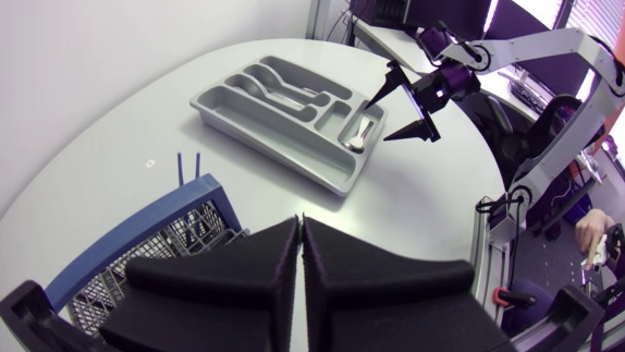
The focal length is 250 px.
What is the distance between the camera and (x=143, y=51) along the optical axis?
1.601 ft

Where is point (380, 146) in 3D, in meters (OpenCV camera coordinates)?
(0.149, -0.063, 0.523)

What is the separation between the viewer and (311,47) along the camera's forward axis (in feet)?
2.64

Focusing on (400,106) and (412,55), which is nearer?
(400,106)

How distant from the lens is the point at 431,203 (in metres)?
0.45

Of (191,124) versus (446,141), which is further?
(446,141)

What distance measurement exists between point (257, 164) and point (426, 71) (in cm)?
80.7

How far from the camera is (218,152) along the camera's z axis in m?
0.45

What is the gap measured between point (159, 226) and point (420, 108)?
40.7 cm

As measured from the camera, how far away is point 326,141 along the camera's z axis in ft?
1.48

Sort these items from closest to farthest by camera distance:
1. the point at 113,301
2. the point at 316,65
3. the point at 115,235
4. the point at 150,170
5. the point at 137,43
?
the point at 115,235
the point at 113,301
the point at 150,170
the point at 137,43
the point at 316,65

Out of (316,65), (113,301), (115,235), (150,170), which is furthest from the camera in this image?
(316,65)

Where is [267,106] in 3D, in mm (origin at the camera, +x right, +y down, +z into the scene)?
(-88, -136, 465)

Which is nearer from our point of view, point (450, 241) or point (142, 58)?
point (450, 241)

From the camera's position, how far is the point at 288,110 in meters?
0.53

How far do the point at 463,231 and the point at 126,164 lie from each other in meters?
0.68

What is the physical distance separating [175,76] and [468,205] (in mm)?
817

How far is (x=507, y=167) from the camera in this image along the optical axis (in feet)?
2.71

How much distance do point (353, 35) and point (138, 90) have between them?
120.7 cm

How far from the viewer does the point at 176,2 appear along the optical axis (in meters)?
0.49

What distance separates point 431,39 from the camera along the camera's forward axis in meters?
0.33

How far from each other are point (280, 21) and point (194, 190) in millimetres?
1095

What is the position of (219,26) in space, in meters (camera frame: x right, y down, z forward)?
(-0.316, -0.509, 0.690)
